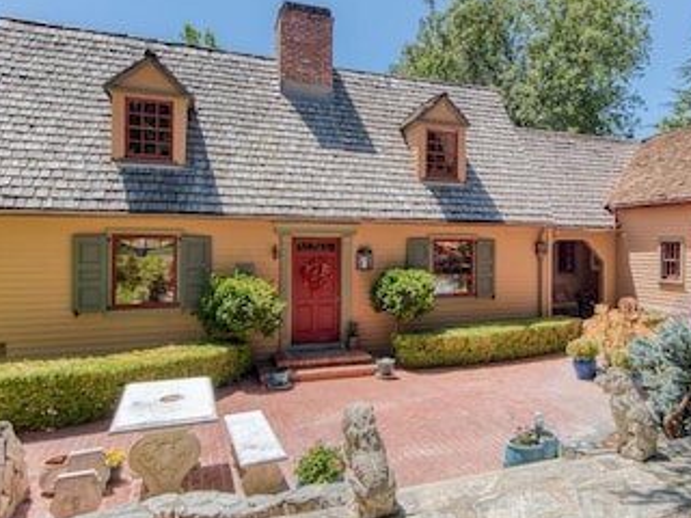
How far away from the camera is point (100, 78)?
13.4 meters

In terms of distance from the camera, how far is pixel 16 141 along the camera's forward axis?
12007 mm

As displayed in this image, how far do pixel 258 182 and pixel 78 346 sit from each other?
443cm

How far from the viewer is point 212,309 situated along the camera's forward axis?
11.6m

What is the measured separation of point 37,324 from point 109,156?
3.34 m

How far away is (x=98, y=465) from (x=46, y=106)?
8.09 metres

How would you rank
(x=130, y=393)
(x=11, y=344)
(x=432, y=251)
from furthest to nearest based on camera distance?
(x=432, y=251) > (x=11, y=344) > (x=130, y=393)

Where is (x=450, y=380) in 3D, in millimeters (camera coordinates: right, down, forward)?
(2147, 2408, 11198)

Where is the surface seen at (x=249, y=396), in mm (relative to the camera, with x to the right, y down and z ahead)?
(-1536, 2394, 10796)

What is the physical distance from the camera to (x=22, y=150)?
11.9 meters

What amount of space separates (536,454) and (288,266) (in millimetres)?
7559

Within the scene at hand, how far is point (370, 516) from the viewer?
14.7 ft

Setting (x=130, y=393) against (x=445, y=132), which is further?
(x=445, y=132)

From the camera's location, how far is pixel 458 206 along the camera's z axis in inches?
536

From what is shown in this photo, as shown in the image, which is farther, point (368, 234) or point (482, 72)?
point (482, 72)

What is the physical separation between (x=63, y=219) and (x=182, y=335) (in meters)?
2.97

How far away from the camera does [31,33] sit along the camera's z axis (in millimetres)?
13549

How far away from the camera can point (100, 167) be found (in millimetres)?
12167

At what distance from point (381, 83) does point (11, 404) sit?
1058 cm

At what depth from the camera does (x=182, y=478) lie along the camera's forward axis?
672 cm

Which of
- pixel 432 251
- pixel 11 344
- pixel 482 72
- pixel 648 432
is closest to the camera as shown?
pixel 648 432

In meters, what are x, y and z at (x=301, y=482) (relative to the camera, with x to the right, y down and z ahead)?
(-0.38, 2.33, 6.33)

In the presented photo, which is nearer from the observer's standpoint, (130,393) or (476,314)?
(130,393)
